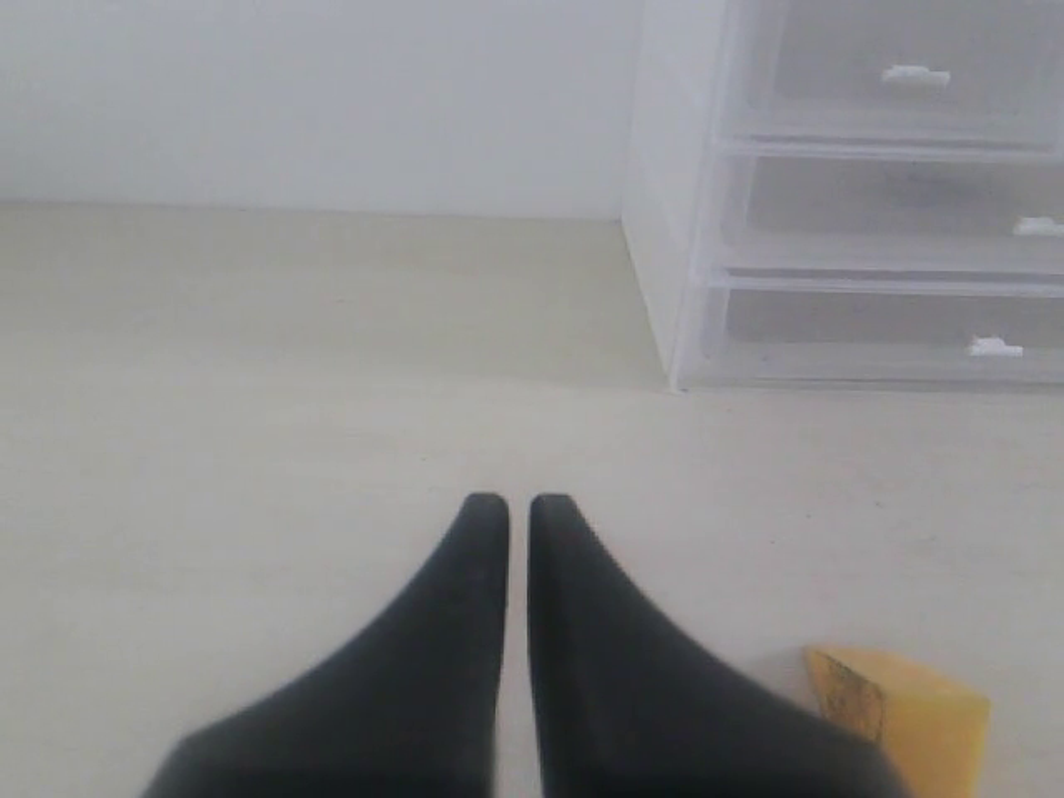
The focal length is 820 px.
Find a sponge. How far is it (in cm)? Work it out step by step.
Location: (898, 720)
Edge pixels: (807, 672), (981, 762)
Apparent size = sqrt((981 - 807)**2 + (762 - 672)**2) = 196 px
True size ~ 6.7 cm
Depth = focal length * true size / apparent size = 820 * 6.7 / 196 = 28.0 cm
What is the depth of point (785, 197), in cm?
42.4
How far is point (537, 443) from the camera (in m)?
0.434
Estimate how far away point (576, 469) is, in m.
0.416
